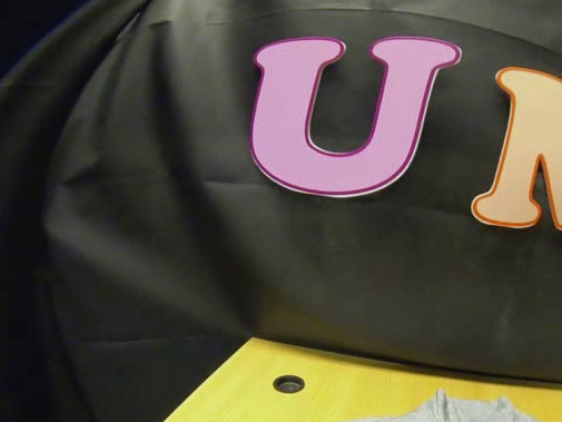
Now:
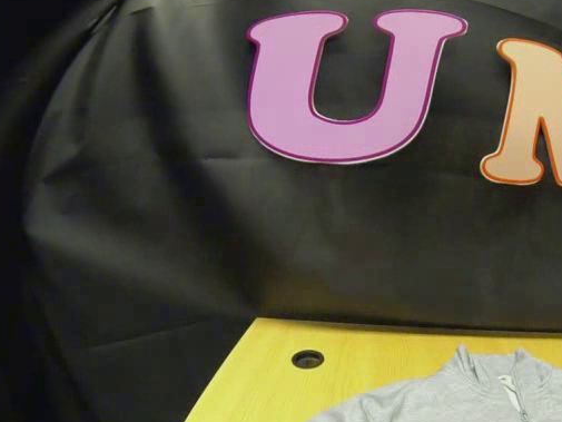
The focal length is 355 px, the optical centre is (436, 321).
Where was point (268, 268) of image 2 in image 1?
[263, 292]
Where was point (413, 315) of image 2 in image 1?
[399, 352]
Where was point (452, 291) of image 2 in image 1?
[439, 331]
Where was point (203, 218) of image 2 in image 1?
[206, 238]
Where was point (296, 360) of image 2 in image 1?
[278, 383]
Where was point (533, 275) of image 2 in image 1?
[525, 321]
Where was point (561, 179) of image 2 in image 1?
[560, 223]
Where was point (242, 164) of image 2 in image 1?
[242, 189]
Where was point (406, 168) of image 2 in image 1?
[397, 204]
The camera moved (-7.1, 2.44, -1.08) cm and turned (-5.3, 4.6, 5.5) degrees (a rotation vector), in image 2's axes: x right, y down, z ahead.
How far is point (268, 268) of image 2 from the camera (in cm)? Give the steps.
Same point in image 1: (263, 292)
Lens distortion: too large to triangulate
Estimated depth ~ 55.9 cm
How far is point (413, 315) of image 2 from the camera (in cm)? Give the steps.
Same point in image 1: (399, 352)
Lens distortion: small
Corrected for the turn = (399, 352) rotated by (5.3, -4.6, -5.5) degrees = (372, 324)
Shift in x = 372 - 413 = -41 px
Pixels from centre = 372 - 436 = -64 px
Depth = (focal length * move right - pixels from centre * move ahead) / shift = (355 * (-7.1) - (-64) * (-1.08)) / (-41) = (-2520.5 - 69.12) / (-41) = -2589.62 / (-41) = 63.2 cm
